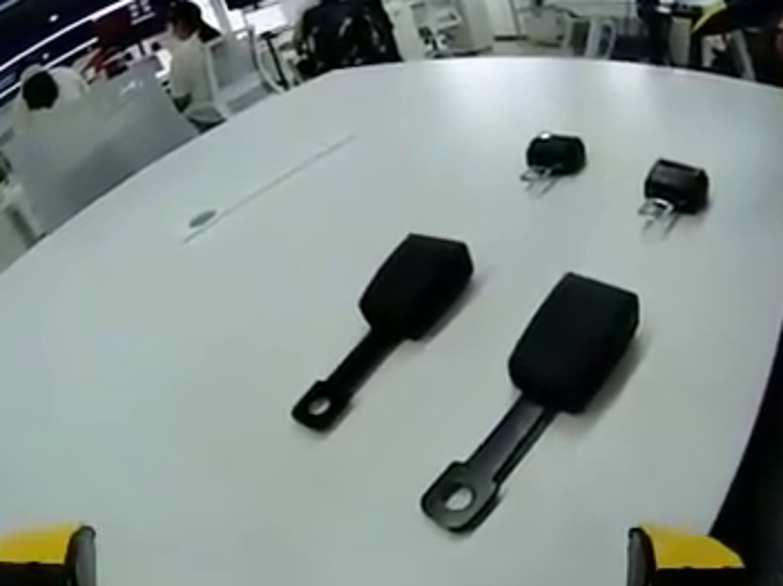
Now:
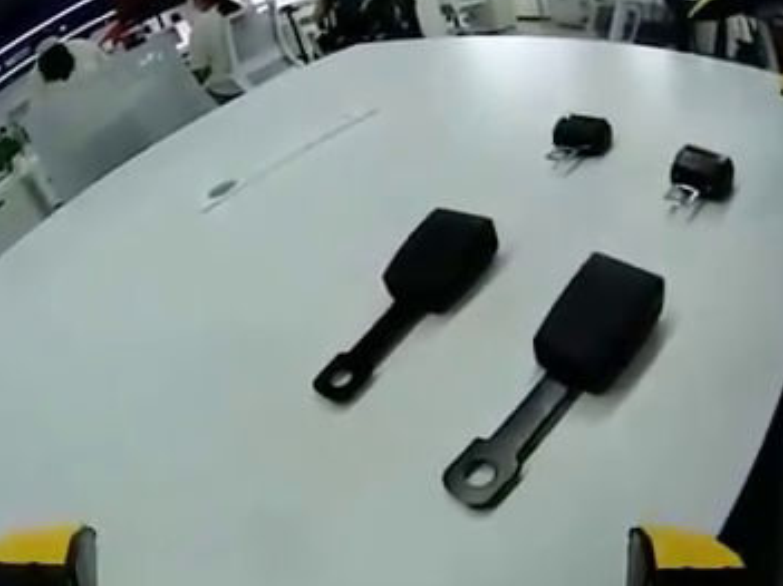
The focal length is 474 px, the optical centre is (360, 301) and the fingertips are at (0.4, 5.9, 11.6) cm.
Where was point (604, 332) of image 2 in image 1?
[579, 351]
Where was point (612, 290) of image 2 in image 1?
[586, 310]
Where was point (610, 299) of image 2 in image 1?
[584, 319]
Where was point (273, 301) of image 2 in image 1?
[251, 331]
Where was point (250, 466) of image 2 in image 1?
[233, 494]
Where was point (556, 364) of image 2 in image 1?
[531, 385]
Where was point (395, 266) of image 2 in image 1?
[371, 293]
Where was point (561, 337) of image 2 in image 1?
[535, 358]
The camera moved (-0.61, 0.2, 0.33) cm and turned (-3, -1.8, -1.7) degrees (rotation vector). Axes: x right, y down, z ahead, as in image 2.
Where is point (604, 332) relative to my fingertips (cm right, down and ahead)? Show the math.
Same point in image 1: (579, 351)
Lens distortion: too large to triangulate
Depth ≈ 21.2 cm
Right of the camera ≈ 12.0 cm
Down from the camera ≈ 1.5 cm
Offset = (right, down, depth) - fingertips = (12.0, 1.5, 21.2) - (0.4, 5.9, 11.6) = (11.6, -4.4, 9.6) cm
Would the fingertips close on that exact spot? no
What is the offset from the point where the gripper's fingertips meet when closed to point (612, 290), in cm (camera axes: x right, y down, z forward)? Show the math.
Same point in image 1: (586, 310)
Lens distortion: too large to triangulate
Depth ≈ 22.6 cm
Right of the camera ≈ 13.3 cm
Down from the camera ≈ -0.6 cm
Offset = (right, down, depth) - fingertips = (13.3, -0.6, 22.6) - (0.4, 5.9, 11.6) = (12.9, -6.5, 11.0) cm
Would the fingertips close on that exact spot? no
